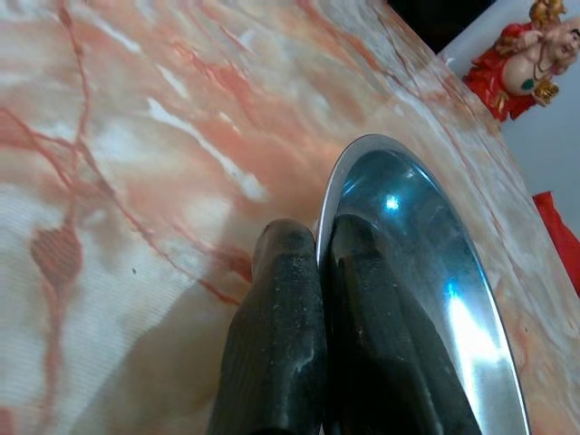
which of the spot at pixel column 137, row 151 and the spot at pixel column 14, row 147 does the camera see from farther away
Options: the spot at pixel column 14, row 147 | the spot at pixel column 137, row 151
the spot at pixel column 137, row 151
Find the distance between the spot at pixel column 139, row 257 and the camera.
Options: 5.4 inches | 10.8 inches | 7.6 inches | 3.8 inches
5.4 inches
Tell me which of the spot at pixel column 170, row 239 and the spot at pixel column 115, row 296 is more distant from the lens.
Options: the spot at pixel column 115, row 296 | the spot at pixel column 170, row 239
the spot at pixel column 170, row 239
